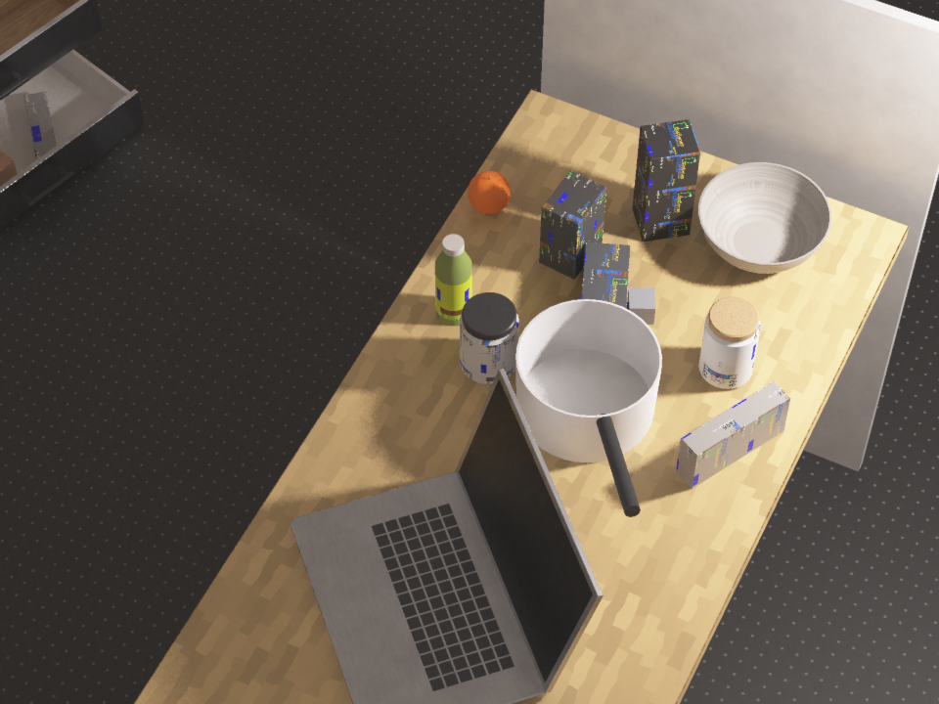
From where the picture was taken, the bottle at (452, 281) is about 3.15 meters away.
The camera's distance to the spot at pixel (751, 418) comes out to 3.05 meters.
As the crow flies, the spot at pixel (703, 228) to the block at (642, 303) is 0.15 meters.
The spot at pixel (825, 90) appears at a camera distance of 3.31 meters.
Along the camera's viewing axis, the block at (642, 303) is 3.22 meters out.
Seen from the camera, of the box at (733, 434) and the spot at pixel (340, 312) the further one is the spot at pixel (340, 312).
